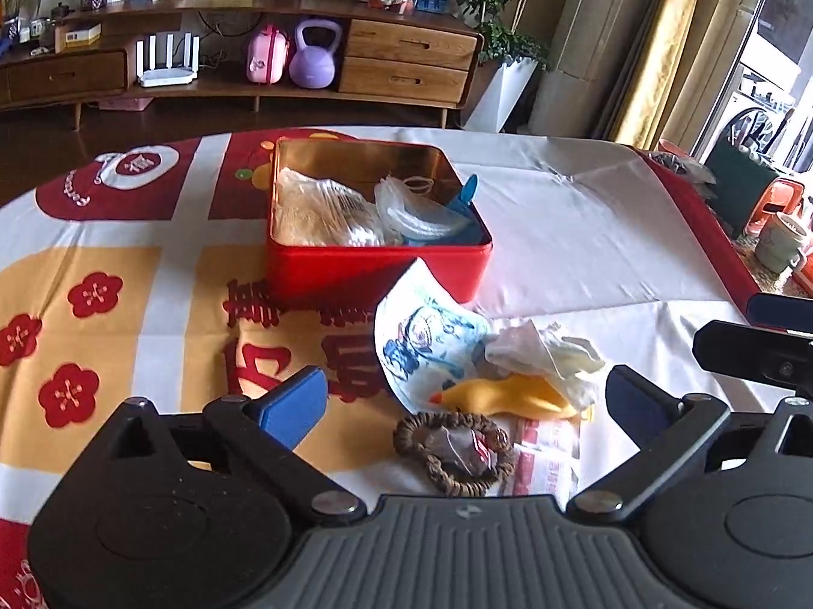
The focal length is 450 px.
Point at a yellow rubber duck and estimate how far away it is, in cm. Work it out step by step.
Pixel: (530, 397)
Edge pixels: (445, 389), (566, 400)
Size in pixels = sqrt((566 - 445)**2 + (400 - 389)**2) = 121 px
Actual size ~ 8.2 cm
Distance from the camera = focal length * actual size / size in pixels = 450 * 8.2 / 121 = 30.5 cm
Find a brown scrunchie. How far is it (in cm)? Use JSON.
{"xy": [459, 484], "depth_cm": 24.2}
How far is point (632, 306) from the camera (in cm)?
43.2
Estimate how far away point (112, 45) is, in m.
1.07
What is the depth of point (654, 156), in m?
0.68
